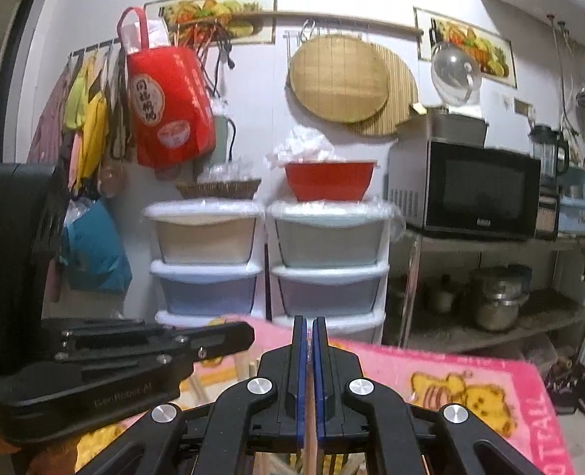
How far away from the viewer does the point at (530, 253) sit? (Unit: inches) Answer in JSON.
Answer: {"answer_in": 48.9}
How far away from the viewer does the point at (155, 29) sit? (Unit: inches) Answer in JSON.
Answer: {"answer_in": 27.8}
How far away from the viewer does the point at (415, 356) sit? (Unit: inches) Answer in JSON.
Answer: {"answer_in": 23.5}
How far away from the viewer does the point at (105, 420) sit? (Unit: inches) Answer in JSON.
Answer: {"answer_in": 3.1}
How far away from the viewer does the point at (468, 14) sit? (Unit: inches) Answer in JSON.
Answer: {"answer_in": 39.3}
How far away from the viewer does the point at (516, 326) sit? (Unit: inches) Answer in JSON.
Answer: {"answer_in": 35.9}
